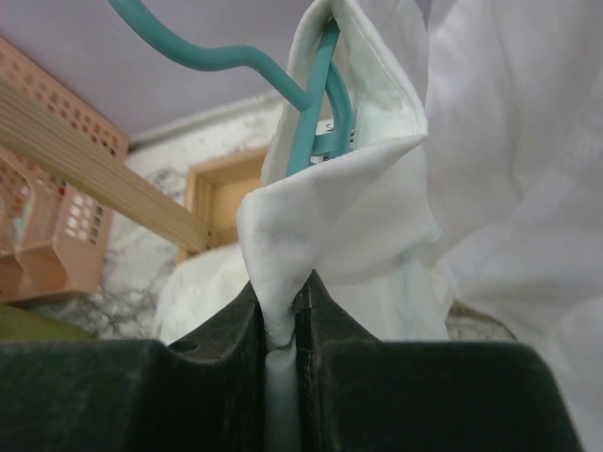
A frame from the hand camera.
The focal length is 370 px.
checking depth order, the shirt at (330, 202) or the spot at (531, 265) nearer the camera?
The shirt at (330, 202), by the look of it.
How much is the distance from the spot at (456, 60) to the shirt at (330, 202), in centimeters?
Close to 37.0 centimeters.
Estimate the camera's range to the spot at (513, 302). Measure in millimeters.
328 millimeters, roughly.
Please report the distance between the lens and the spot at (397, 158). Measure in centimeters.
Close to 13.1 centimeters.
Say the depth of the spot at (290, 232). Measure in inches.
4.4 inches or so.
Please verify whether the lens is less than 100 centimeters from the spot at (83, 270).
Yep
